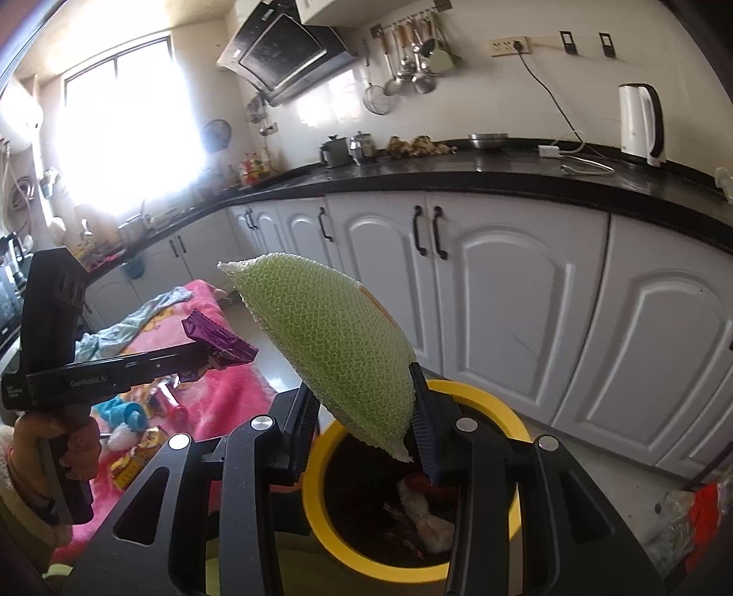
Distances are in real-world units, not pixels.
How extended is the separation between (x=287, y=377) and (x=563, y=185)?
1.198 meters

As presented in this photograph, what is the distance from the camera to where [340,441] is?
1.118 feet

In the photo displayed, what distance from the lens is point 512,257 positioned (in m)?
0.501

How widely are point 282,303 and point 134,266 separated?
1.923 metres

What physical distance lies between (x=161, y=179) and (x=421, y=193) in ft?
7.393

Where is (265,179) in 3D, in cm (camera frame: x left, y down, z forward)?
(55.6, -67.9, 140.4)

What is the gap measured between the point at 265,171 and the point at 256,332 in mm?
1299

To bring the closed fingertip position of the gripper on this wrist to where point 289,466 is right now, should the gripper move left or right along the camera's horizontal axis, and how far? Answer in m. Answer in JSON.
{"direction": "left", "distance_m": 0.021}

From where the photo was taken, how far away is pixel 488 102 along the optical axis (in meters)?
0.769

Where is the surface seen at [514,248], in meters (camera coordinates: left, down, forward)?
(-0.295, -0.103, 0.489)

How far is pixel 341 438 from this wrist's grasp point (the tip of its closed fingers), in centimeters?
26.3

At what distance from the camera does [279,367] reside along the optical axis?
1.256 m

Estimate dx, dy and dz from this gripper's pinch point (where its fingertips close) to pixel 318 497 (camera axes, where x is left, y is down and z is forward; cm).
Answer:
(5.4, 19.2, 13.7)

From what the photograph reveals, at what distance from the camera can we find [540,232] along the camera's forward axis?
0.428m

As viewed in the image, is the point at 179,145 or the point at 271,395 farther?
the point at 179,145

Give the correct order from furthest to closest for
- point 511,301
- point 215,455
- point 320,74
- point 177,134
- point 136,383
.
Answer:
1. point 177,134
2. point 320,74
3. point 511,301
4. point 136,383
5. point 215,455

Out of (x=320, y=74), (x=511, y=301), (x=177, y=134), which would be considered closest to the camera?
(x=511, y=301)

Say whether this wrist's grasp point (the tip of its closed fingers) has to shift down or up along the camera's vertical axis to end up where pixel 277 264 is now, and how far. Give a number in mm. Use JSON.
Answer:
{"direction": "up", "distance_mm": 49}

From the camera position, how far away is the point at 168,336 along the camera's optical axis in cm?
55.6

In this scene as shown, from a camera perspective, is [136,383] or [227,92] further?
[227,92]

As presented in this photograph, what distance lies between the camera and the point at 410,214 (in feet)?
2.127

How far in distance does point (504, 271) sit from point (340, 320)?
0.539 meters

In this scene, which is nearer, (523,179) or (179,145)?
(523,179)

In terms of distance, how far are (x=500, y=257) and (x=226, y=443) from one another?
57.5 centimetres

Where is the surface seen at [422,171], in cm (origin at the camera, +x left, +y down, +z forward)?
(-12.1, -27.1, 53.7)

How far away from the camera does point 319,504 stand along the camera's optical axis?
25.7 cm

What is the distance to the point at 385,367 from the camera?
0.091 m
